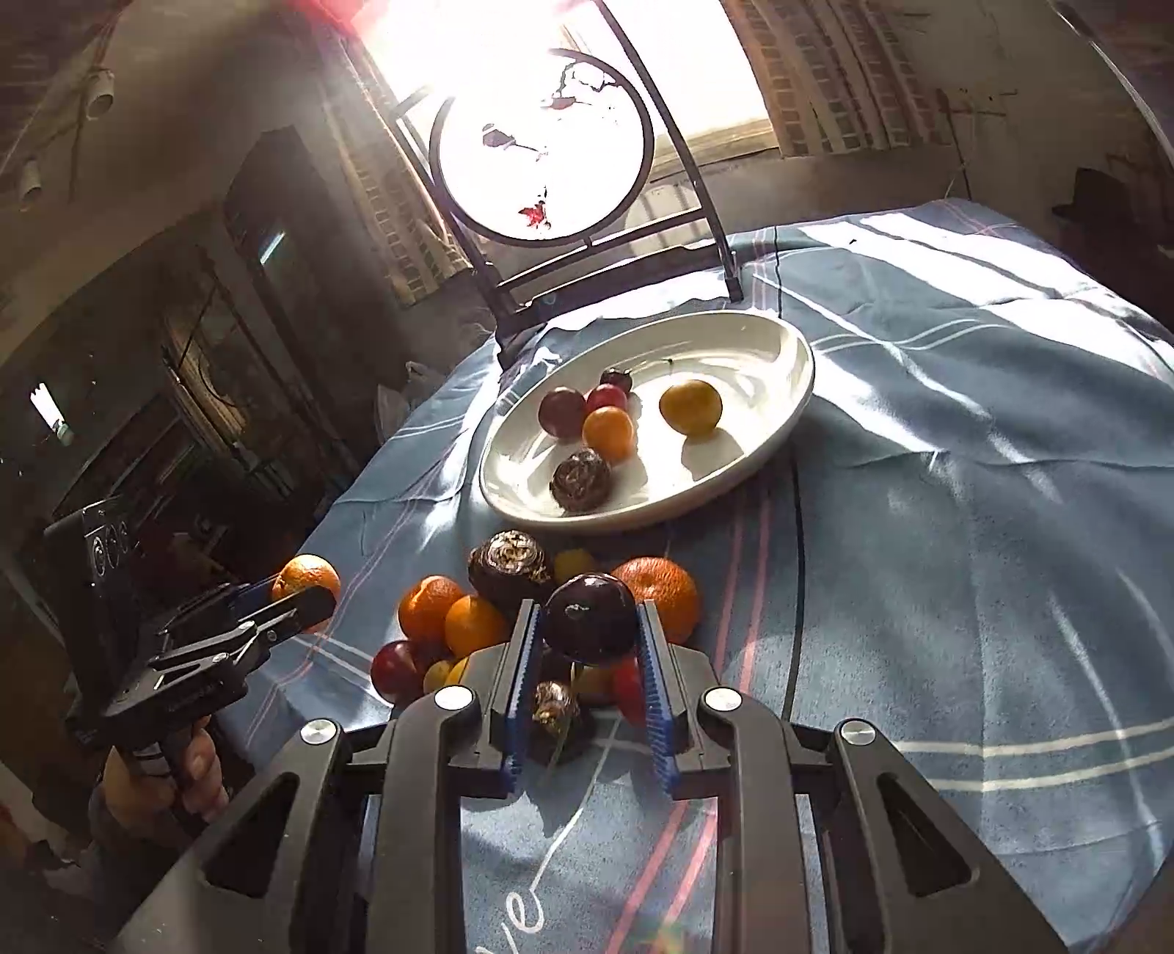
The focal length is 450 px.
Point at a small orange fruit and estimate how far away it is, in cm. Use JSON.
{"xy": [654, 577], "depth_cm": 18.7}
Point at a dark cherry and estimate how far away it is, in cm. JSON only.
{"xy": [588, 621], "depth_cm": 11.8}
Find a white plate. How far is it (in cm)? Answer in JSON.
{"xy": [756, 359], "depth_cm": 32.6}
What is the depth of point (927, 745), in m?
0.105
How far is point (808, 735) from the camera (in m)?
0.070
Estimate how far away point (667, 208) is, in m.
1.061
